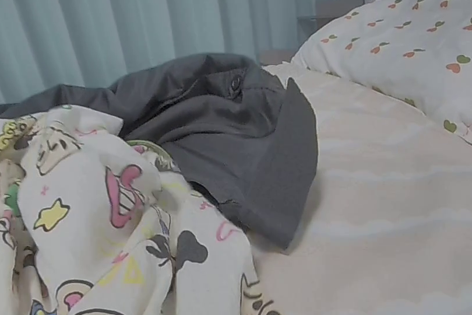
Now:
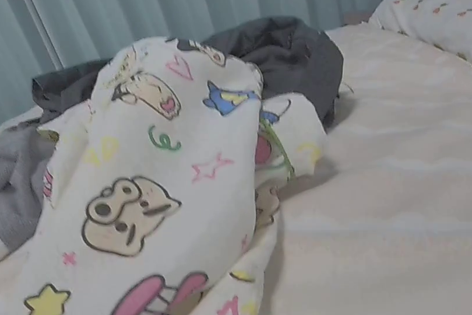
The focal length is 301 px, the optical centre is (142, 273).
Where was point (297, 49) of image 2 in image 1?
[250, 103]
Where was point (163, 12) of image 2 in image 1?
[74, 48]
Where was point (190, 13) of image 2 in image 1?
[102, 50]
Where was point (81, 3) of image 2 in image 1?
out of view
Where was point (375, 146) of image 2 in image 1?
[373, 263]
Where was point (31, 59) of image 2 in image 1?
out of view
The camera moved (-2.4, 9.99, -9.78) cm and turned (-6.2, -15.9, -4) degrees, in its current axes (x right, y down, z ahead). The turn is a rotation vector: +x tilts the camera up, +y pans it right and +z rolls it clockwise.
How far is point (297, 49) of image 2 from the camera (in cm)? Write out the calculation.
Match in image 1: (250, 103)
Lens distortion: too large to triangulate
Depth ≈ 25.7 cm
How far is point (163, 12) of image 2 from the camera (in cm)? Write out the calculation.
Match in image 1: (74, 48)
Lens distortion: too large to triangulate
Depth ≈ 104.9 cm
